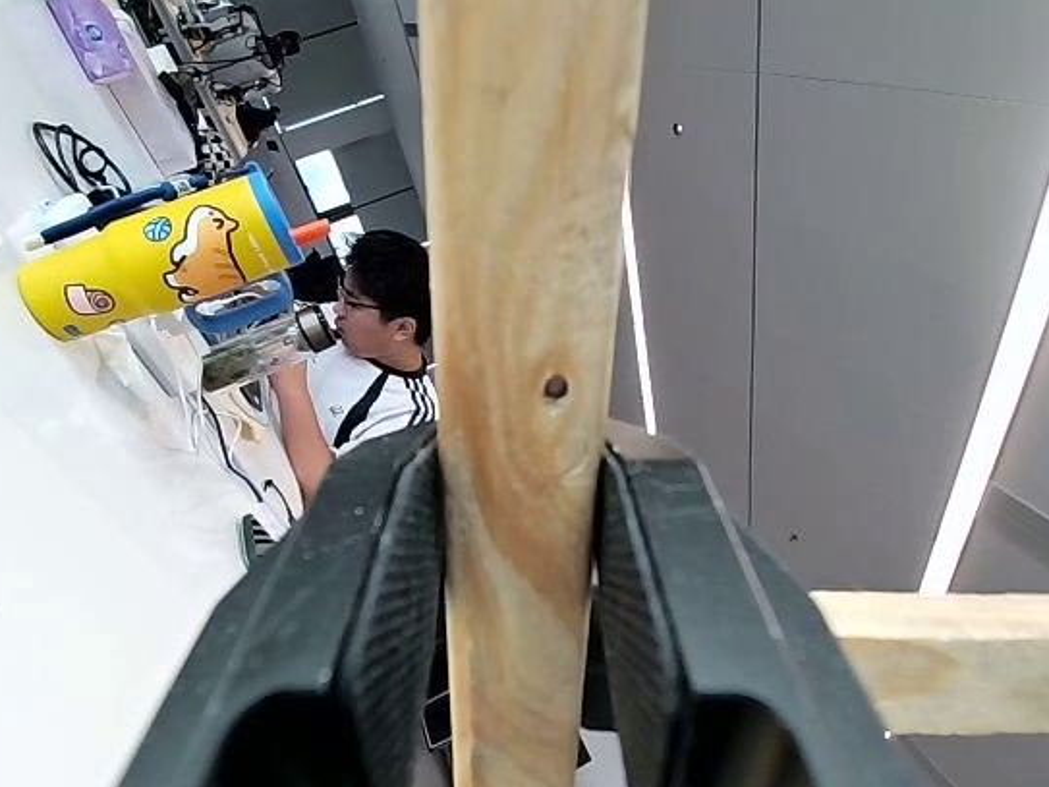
If you measured the yellow cup with a tape, what would you get along its longest side?
A) 124 millimeters
B) 212 millimeters
=> B
Could you estimate how far the yellow cup is from the camera?
A) 155 millimeters
B) 226 millimeters
C) 484 millimeters
D) 331 millimeters
=> C
